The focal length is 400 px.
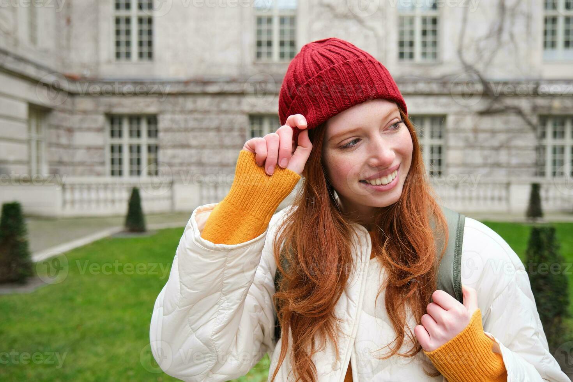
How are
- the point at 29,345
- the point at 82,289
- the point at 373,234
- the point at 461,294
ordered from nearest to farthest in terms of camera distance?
the point at 461,294 → the point at 373,234 → the point at 29,345 → the point at 82,289

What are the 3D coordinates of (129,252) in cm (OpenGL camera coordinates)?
(-298, -117, -767)

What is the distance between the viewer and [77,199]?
12625 mm

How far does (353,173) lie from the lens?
1483 millimetres

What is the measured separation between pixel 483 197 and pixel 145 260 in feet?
36.1

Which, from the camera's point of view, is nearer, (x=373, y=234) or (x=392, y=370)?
(x=392, y=370)

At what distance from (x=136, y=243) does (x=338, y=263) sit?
7.76 m

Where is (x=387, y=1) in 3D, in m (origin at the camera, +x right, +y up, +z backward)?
(3.74, 7.03, -14.96)

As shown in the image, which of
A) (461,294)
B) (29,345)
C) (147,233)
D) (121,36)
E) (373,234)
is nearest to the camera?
(461,294)

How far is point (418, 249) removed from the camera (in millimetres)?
1428

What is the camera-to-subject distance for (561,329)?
309 cm

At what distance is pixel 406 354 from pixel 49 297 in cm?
542

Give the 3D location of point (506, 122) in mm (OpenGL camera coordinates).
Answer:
(8147, 2552, -14945)

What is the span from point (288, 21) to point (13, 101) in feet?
32.4

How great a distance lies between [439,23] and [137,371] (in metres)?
16.0

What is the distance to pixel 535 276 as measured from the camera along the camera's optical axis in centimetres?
318

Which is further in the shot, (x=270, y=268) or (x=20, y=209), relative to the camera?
(x=20, y=209)

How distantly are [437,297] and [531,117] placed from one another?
645 inches

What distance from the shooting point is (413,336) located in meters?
1.36

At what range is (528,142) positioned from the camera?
49.2ft

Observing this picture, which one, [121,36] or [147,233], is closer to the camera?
[147,233]

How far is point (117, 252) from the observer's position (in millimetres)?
7648

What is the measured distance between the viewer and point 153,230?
10305 mm
